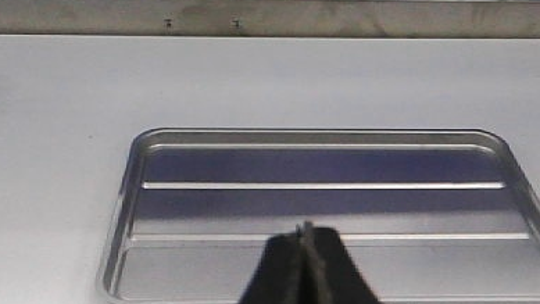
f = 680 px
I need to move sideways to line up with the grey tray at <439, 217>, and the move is 79 millimetres to the right.
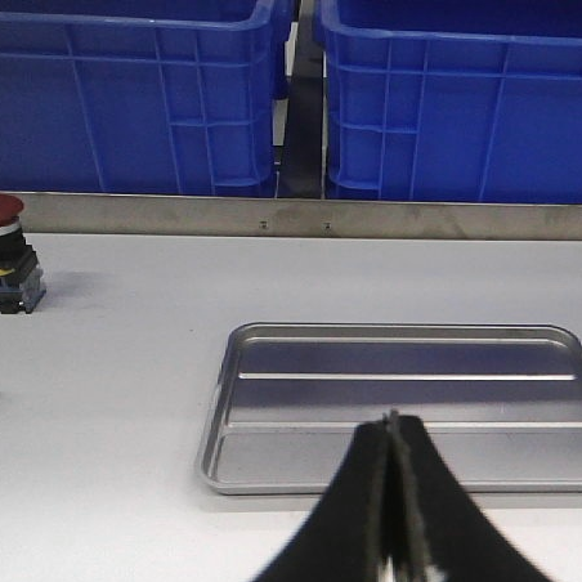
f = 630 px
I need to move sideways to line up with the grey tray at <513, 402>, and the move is 77 millimetres to the right.
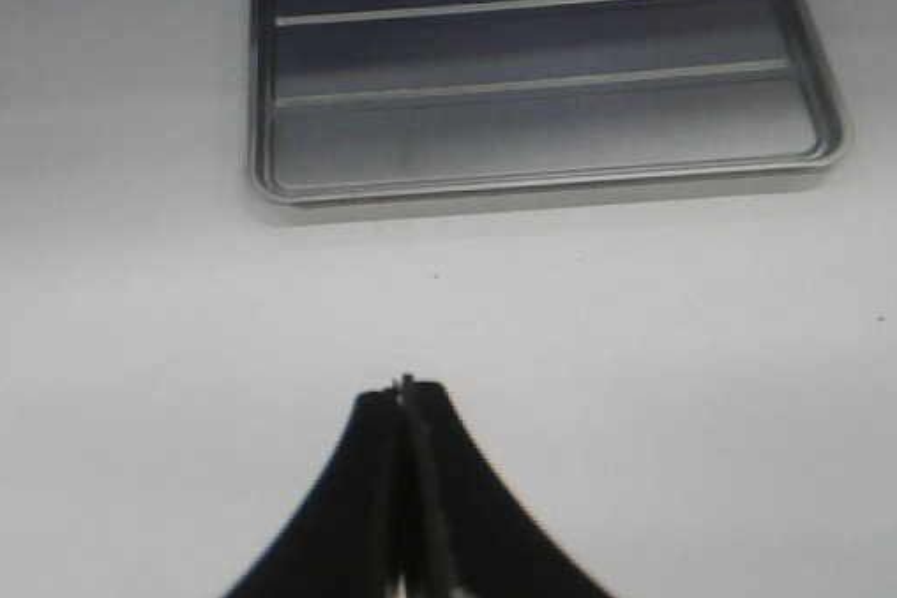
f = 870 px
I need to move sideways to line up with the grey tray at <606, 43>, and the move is 89 millimetres to the right.
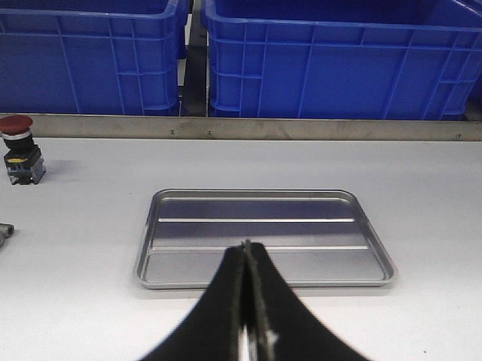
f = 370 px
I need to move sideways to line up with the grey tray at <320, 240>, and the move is 79 millimetres to the right.
